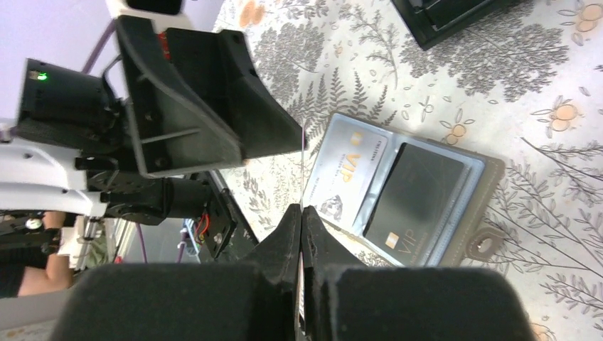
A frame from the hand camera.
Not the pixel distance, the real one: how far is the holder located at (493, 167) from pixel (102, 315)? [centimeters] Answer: ~22.6cm
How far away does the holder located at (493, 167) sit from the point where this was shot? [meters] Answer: ~0.202m
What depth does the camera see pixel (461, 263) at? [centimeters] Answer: ~21.1cm
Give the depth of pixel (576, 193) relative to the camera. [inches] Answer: ~6.8in
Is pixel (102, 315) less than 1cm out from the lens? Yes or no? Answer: No
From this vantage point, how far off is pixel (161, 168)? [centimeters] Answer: ~19.7cm
